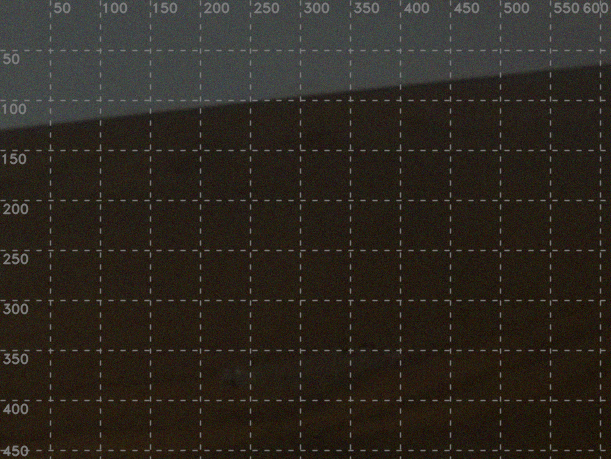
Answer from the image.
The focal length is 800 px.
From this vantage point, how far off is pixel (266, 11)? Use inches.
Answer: About 22.9 inches
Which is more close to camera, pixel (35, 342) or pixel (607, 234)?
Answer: Pixel (35, 342)
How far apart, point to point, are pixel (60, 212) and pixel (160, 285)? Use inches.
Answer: About 4.2 inches
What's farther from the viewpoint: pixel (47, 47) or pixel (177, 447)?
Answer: Pixel (47, 47)
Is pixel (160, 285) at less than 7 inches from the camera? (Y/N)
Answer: N
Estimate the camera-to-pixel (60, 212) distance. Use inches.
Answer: About 18.6 inches
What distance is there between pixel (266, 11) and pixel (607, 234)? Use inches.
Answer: About 11.4 inches
